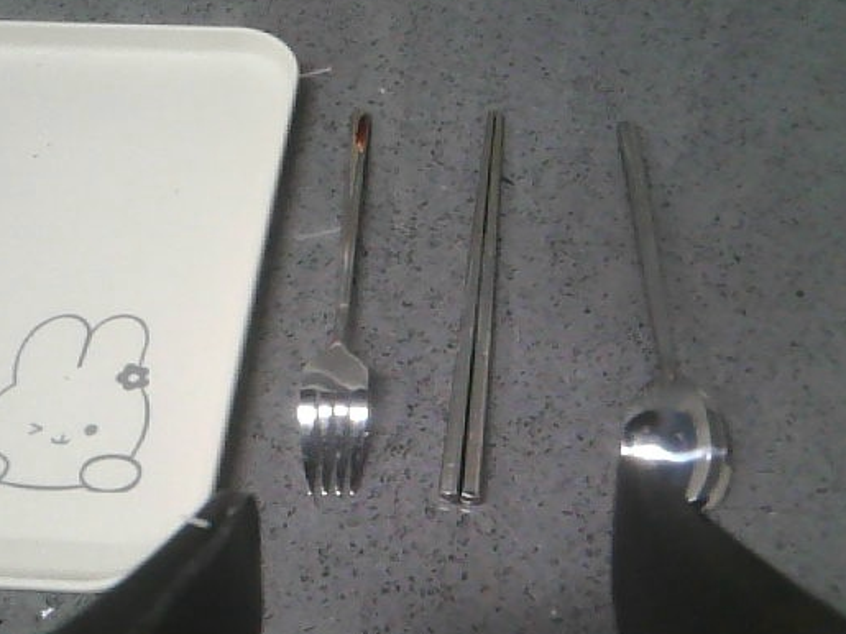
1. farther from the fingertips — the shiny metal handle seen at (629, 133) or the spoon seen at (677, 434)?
The shiny metal handle
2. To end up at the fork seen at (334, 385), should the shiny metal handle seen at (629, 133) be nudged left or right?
Left
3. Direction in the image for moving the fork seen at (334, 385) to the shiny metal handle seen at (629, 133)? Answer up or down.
Up
